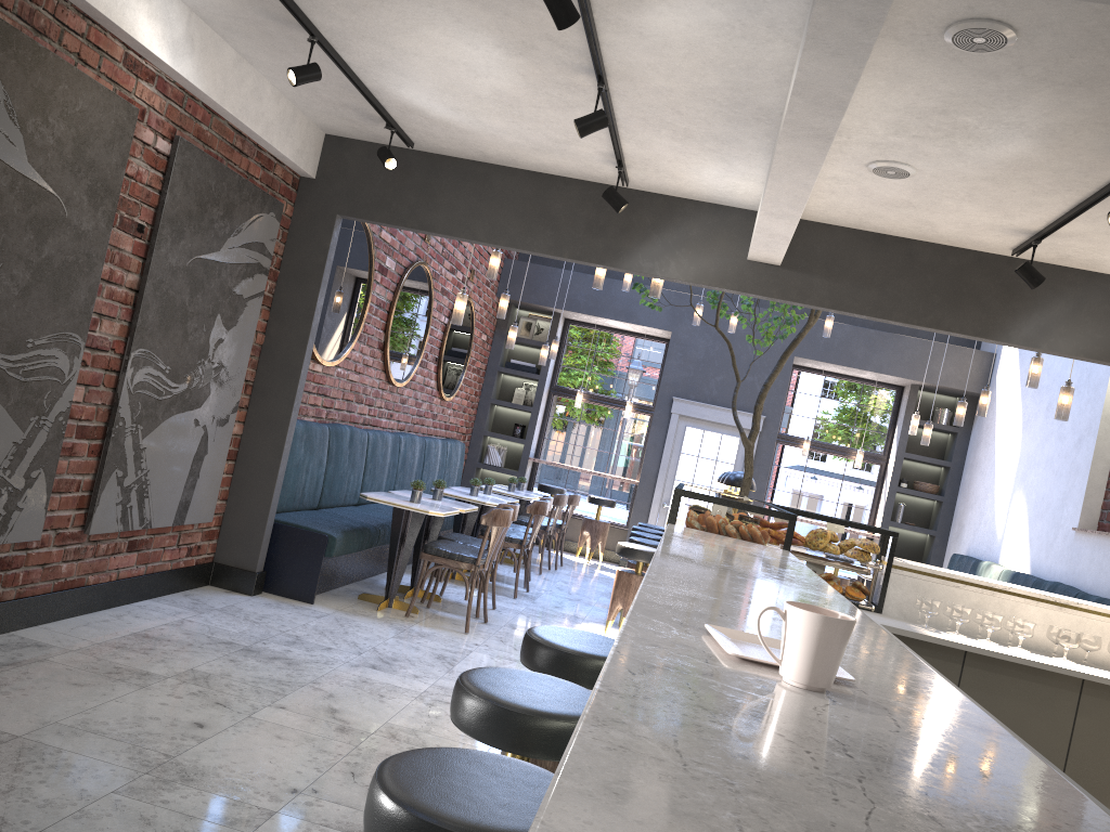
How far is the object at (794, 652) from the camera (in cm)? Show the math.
Endpoints: (706, 625), (841, 659)
True size: about 19.0 cm
Size in the image = sqrt((841 - 706)^2 + (659 - 625)^2) = 139 px
Focal length: about 960 px
Depth = focal length * true size / size in the image = 960 * 19.0 / 139 = 131.2 cm
